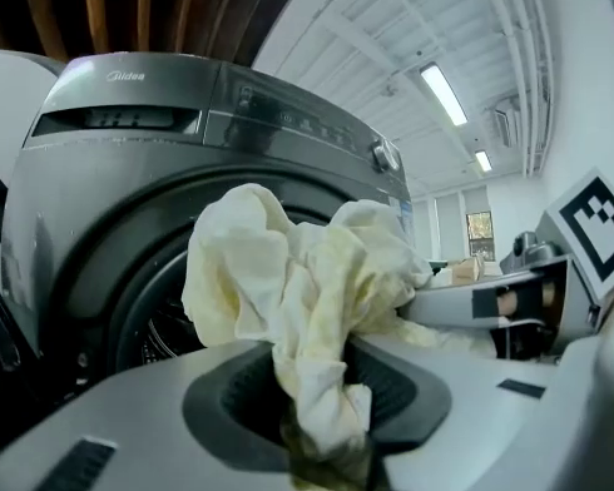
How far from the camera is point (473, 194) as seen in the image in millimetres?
3989

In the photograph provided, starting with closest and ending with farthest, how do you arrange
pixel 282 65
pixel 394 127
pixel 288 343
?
pixel 288 343 < pixel 282 65 < pixel 394 127

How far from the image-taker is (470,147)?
2579 millimetres

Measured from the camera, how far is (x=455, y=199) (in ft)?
14.256

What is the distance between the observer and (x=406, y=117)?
2186 mm

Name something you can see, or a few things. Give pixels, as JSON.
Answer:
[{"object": "fabric", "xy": [310, 328]}]

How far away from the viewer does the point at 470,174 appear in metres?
3.574

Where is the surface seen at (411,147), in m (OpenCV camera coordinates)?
(1.901, -1.783, 2.919)

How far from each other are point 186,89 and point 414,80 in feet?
7.760

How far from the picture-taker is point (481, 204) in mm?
3829

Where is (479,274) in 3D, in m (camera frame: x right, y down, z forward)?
(3.603, 0.646, 3.119)

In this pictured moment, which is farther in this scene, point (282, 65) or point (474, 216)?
point (474, 216)

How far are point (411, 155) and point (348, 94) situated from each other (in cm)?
202.5

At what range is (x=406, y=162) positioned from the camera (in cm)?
348.7

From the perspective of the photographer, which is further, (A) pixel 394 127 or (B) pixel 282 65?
(A) pixel 394 127

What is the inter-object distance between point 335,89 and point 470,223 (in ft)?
15.734

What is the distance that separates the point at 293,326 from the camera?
0.086 metres

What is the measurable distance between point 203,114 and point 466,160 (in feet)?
15.669
